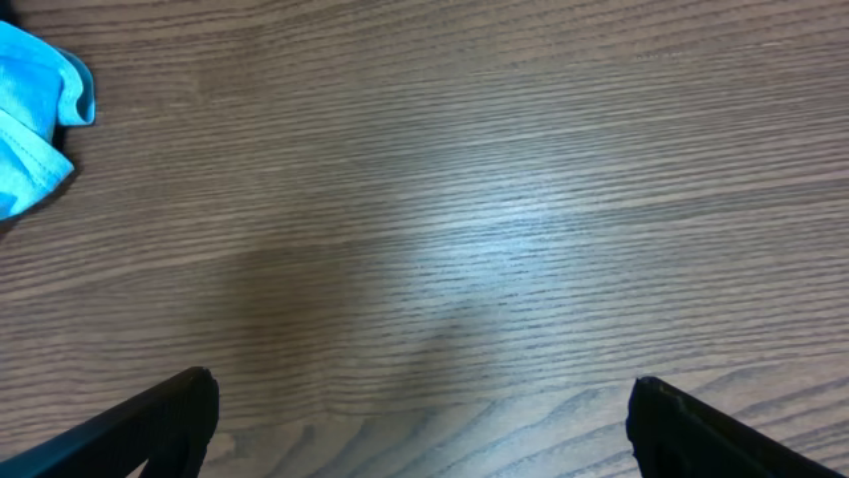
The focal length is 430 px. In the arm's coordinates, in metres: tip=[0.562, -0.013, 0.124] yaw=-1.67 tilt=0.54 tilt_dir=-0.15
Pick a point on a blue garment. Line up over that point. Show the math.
Blue garment: at (45, 79)
Where the gripper would land: (416, 327)
Gap right in the image ≈ -0.179 m
Gap up in the image ≈ 0.119 m
Image right, in the arm's axes = (cos(yaw), sin(yaw)) = (cos(-1.67), sin(-1.67)) = (-0.099, -0.995)
Image up, in the arm's axes = (-sin(yaw), cos(yaw)) = (0.995, -0.099)
Move = gap right · image right + gap up · image up = -0.179 · (-0.099, -0.995) + 0.119 · (0.995, -0.099) = (0.136, 0.166) m
New position = tip + move = (0.562, -0.013) + (0.136, 0.166) = (0.698, 0.153) m
Length of the move = √(0.136² + 0.166²) = 0.215 m
Lined up before the move (within 0.02 m)? 0.215 ≥ 0.02, so no
